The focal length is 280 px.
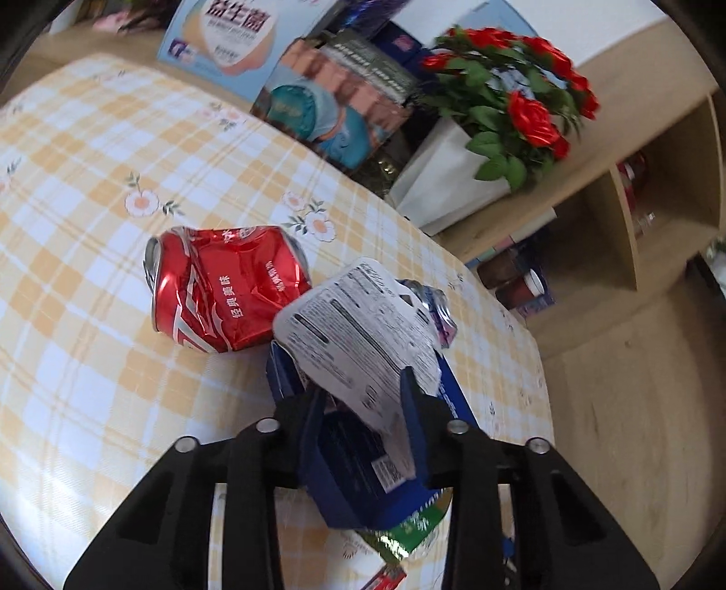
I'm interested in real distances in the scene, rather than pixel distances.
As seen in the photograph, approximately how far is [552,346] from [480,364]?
19.20 inches

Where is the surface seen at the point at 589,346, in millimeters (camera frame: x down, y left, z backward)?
(134, -684, -624)

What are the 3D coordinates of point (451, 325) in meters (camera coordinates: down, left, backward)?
(0.028, -0.109, -0.325)

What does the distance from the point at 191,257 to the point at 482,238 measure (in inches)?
18.03

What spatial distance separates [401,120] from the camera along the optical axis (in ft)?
1.05

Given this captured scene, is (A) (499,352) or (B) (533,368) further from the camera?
(B) (533,368)

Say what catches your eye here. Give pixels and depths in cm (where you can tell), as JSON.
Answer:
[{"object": "white label", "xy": [359, 336]}, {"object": "blue carton", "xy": [359, 477], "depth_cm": 12.9}, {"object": "checked worktop", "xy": [91, 182]}]

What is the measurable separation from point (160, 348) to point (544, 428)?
67.5cm

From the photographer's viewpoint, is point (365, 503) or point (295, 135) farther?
point (295, 135)

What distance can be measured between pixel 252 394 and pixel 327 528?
0.11 meters

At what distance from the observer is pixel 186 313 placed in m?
0.11

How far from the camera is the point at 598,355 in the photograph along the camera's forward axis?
0.59 meters

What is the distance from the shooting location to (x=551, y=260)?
732 mm

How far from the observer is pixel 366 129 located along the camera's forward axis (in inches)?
12.94

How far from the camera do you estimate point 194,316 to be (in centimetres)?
11.7

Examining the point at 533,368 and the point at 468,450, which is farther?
the point at 533,368

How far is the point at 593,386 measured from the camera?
559 mm

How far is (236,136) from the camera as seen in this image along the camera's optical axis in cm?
25.7
